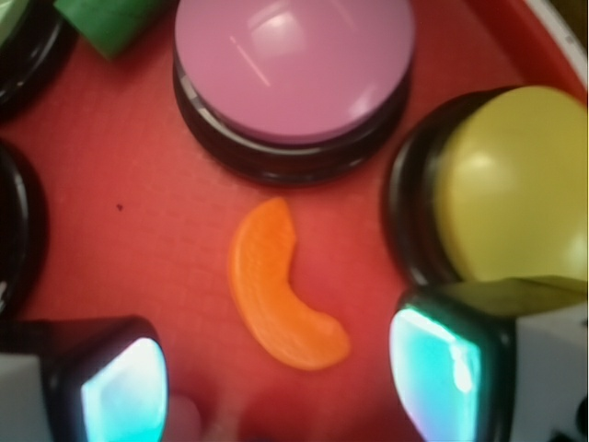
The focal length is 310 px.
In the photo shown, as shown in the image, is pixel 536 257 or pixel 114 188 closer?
pixel 536 257

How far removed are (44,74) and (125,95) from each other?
0.122 ft

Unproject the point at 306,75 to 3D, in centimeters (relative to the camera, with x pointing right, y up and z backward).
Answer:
(0.8, 4.4, -8.8)

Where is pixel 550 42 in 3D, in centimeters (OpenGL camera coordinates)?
(10.9, 7.4, -10.6)

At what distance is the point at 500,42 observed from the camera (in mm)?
117

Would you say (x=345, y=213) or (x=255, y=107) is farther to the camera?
(x=345, y=213)

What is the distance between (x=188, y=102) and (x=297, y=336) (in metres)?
0.09

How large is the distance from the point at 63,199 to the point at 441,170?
139 mm

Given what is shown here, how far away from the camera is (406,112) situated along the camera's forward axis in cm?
11.6

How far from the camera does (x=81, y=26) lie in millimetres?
98

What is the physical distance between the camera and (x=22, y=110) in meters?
0.12

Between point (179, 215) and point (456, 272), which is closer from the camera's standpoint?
point (456, 272)

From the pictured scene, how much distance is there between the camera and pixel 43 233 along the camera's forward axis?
0.379 feet

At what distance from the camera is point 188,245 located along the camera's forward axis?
11.5 centimetres

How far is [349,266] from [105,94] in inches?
4.74

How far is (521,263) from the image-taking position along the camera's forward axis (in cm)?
8.2

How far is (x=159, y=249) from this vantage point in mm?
115

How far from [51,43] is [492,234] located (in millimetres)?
174

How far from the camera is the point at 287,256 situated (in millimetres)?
105

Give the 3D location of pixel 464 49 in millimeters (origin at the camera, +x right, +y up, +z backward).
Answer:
(76, 73, -118)

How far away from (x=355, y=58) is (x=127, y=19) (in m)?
0.08
